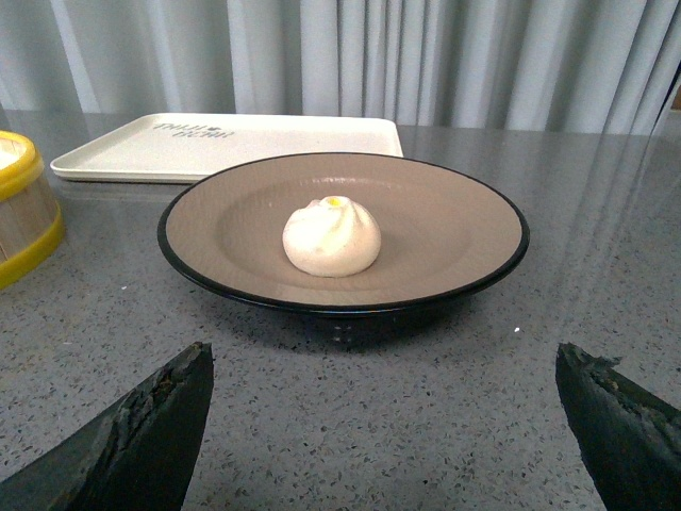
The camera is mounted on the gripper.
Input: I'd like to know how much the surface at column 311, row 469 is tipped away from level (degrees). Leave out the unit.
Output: 0
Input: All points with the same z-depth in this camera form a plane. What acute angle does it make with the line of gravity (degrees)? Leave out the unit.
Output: 30
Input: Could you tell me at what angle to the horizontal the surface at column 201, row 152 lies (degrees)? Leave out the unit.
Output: 1
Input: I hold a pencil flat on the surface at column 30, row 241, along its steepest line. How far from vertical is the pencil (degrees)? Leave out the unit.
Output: 3
